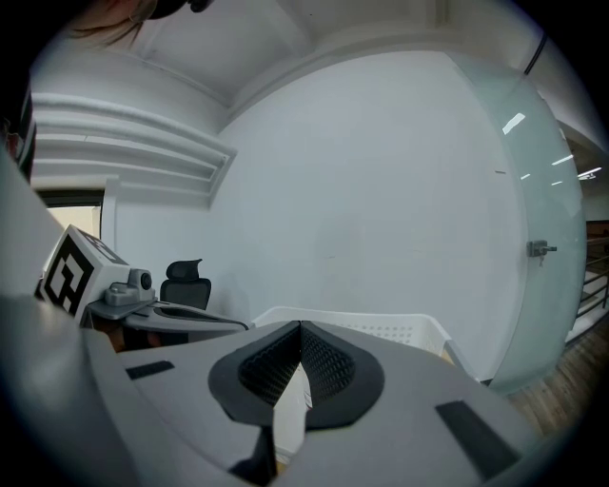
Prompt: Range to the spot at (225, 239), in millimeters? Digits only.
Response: 1272

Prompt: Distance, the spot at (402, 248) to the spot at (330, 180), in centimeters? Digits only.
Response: 54.3

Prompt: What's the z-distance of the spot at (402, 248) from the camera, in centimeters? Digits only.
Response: 63.8

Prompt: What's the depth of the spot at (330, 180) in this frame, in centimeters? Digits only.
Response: 78.4

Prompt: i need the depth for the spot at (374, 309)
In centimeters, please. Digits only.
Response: 71.3

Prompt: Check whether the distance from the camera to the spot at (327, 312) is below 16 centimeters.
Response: nope

